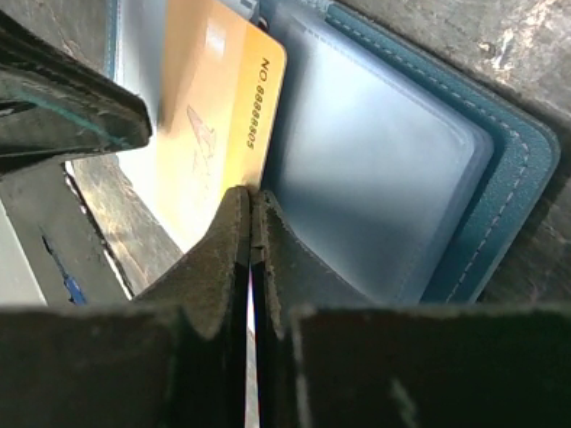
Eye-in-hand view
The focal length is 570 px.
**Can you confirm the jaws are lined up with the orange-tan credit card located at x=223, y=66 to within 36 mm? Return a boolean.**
True

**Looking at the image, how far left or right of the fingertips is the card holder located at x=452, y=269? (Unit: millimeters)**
Right by 41 mm

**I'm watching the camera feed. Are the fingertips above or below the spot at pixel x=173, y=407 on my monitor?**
Above

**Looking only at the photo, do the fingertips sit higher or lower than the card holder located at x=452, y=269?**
Higher

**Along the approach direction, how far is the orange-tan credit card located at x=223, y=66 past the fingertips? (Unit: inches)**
1.0 in

